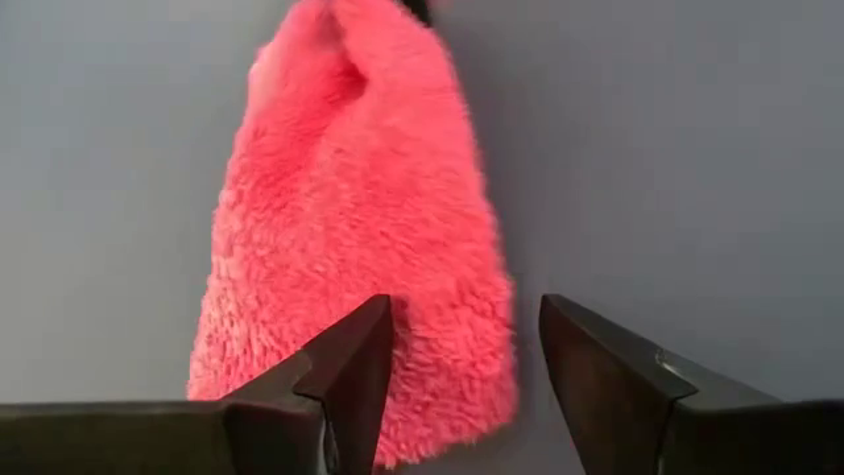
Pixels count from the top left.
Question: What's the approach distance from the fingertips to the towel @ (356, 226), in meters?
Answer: About 0.016 meters, forward only.

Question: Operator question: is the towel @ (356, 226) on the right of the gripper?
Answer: no

